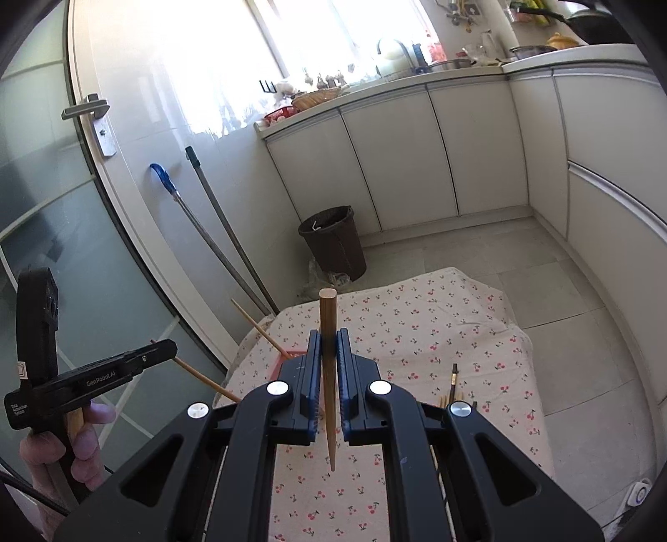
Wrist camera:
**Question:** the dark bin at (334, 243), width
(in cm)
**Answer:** The real width of the dark bin at (334, 243) is roughly 21.2 cm.

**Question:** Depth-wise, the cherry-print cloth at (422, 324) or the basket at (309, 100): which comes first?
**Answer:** The cherry-print cloth at (422, 324) and the basket at (309, 100) differ in depth, and the closer of them is the cherry-print cloth.

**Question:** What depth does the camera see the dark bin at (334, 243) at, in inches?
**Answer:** In this image, the depth of the dark bin at (334, 243) is roughly 41.8 in.

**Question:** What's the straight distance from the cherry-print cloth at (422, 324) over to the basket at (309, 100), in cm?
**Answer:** From the cherry-print cloth at (422, 324) to the basket at (309, 100) it is 114.8 cm.

